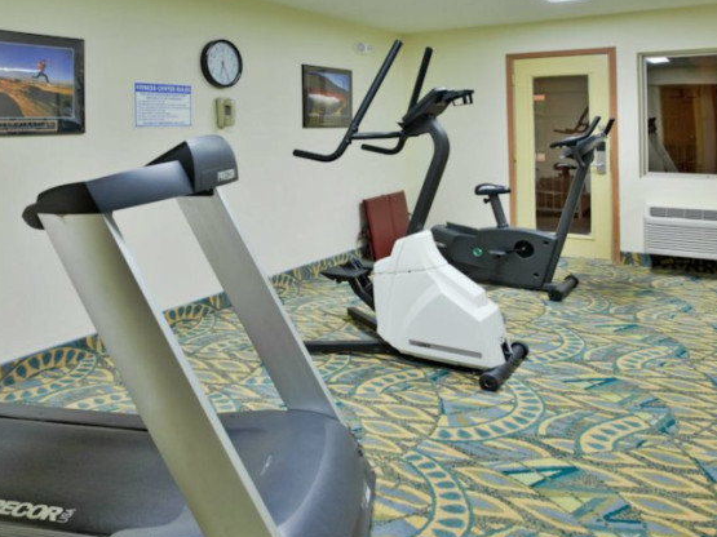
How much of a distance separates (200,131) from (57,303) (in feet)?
5.76

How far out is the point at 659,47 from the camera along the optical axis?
6.59 meters

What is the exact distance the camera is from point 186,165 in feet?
6.40

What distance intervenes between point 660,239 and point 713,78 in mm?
1531

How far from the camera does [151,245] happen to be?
4.84 meters

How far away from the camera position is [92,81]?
4331 mm

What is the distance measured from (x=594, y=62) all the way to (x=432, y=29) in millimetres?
1685

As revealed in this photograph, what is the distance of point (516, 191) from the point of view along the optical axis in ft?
24.6

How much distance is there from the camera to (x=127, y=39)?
4553mm

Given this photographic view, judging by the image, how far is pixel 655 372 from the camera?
397 cm

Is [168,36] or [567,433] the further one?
[168,36]

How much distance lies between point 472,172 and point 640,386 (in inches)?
167

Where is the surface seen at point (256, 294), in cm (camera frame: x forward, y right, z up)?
(255, -38, -10)

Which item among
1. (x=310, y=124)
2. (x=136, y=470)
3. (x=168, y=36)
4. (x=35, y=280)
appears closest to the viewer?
(x=136, y=470)

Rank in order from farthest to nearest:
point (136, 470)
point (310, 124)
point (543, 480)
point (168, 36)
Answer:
point (310, 124) → point (168, 36) → point (543, 480) → point (136, 470)

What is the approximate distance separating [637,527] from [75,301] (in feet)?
11.0

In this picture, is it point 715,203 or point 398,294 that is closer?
point 398,294

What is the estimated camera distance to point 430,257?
4001 millimetres

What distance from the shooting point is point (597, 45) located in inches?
270

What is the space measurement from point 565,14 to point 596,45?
46 cm

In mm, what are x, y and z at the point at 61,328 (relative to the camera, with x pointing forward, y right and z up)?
(4198, -1844, -373)

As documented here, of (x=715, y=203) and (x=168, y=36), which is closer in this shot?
(x=168, y=36)

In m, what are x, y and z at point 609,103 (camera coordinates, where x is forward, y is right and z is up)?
(6.90, 2.42, 1.59)
